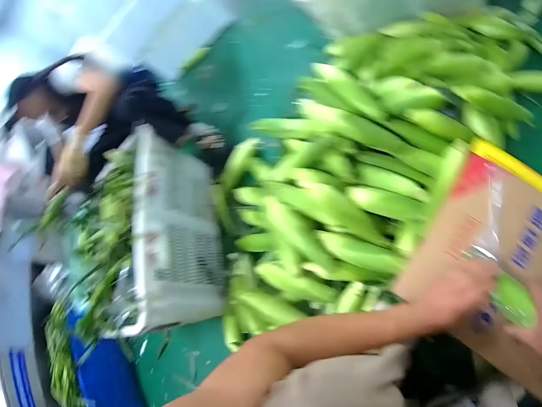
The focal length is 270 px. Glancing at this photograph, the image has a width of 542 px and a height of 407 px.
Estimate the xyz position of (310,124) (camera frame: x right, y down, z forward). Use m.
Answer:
(0.108, -0.225, 0.738)

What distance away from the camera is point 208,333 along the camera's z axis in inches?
35.55

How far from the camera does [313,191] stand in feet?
2.002

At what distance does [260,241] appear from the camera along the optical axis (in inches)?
31.40

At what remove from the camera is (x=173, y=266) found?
71.6cm

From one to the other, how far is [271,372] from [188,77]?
69.87 inches

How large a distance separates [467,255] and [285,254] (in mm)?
431

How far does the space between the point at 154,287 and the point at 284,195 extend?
1.357 feet

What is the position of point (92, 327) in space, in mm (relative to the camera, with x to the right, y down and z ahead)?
(-612, 394, 677)

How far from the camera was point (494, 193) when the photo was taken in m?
0.336

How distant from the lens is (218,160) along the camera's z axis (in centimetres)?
109.2

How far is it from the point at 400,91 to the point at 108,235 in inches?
37.66

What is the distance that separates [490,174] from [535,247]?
6.09 inches

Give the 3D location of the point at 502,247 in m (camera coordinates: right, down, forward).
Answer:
(0.376, 0.069, 0.314)

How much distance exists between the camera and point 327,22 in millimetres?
673

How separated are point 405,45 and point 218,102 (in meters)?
0.932

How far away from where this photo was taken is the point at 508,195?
31.9 cm

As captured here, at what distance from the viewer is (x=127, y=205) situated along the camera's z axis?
749 millimetres

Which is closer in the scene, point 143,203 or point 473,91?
point 473,91
